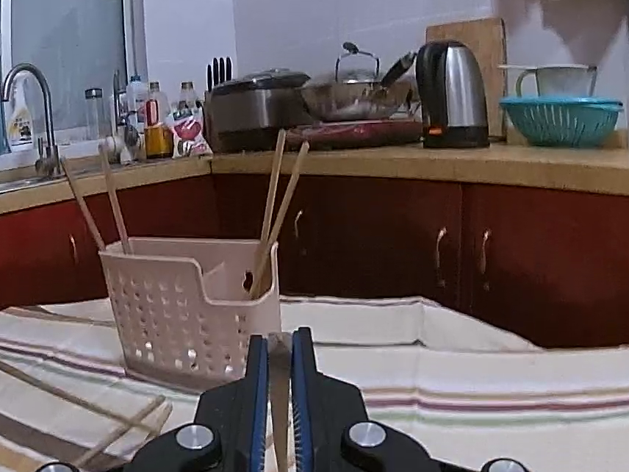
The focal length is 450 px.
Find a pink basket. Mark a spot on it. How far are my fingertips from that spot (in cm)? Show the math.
Where the fingertips would meet: at (282, 359), depth: about 12.9 cm
Pink basket: at (184, 315), depth: about 41.8 cm
Forward = object depth - fingertip depth = 41.8 - 12.9 = 28.9 cm
Right of the fingertips: about -9.0 cm
Down from the fingertips: about 3.9 cm
Distance = sqrt(forward^2 + right^2 + down^2) = sqrt(28.9^2 + (-9.0)^2 + 3.9^2) = 30.5 cm
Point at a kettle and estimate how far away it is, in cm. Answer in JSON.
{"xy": [450, 79], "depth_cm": 82.2}
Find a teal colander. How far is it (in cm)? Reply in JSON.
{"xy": [552, 122], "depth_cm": 79.9}
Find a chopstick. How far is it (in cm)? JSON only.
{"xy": [274, 234], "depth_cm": 42.1}
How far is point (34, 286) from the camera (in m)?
0.91
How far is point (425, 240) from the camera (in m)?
0.77
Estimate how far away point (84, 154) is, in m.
1.50
